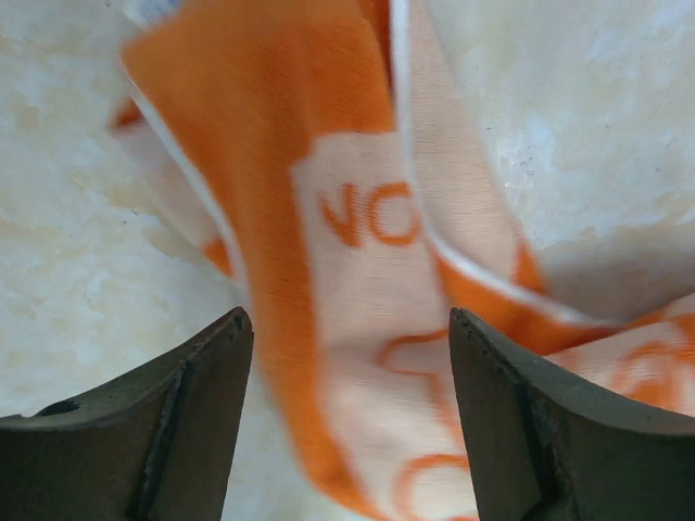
pixel (302, 331) camera depth (centimetres) ... 20.4
camera range to pixel (2, 105) (centimetres) ... 18.2
pixel (219, 143) depth (centimetres) ... 18.2
pixel (343, 326) depth (centimetres) ... 20.4
pixel (406, 493) camera range (centimetres) ... 22.1
pixel (188, 487) to pixel (652, 43) dist (centimetres) ... 23.0
pixel (652, 43) distance from viewpoint (centimetres) ... 19.1
